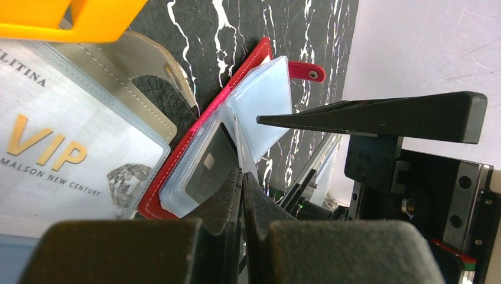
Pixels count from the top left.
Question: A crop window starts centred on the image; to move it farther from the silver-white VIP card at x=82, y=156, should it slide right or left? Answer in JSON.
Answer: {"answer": "right"}

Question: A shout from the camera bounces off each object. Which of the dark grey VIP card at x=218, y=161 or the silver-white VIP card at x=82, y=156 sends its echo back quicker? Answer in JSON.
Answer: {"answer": "the silver-white VIP card"}

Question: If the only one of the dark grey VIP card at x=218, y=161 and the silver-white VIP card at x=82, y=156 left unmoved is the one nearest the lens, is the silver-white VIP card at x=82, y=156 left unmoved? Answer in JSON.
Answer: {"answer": "yes"}

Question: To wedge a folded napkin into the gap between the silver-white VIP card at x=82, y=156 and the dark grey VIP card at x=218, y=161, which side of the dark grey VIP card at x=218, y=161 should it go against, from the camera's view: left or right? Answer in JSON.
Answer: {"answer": "left"}

